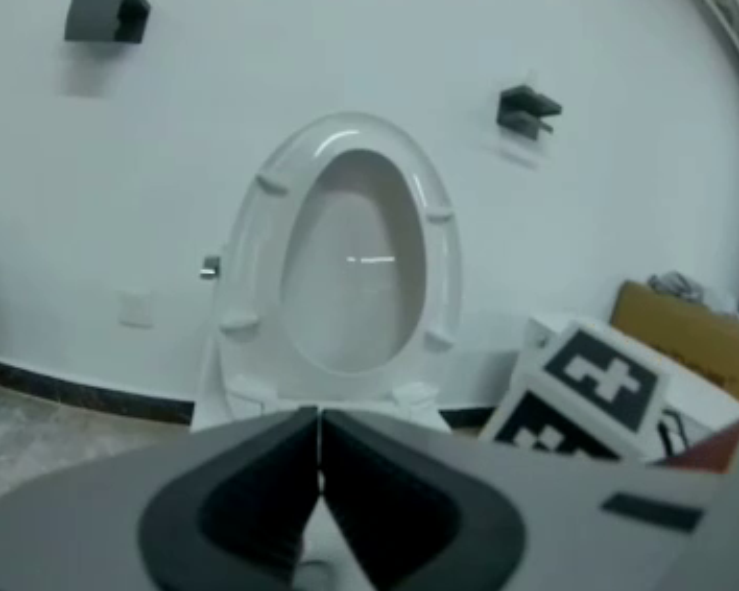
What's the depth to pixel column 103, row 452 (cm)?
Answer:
Around 59.5 cm.
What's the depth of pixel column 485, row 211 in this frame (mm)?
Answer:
882 mm or so.
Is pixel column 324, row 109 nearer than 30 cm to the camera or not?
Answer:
No
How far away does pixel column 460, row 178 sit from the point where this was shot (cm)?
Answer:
Depth: 82.3 cm.
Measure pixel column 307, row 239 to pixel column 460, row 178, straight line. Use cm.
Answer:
Estimated: 56.2 cm.
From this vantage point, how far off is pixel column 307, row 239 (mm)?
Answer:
Around 441 mm.
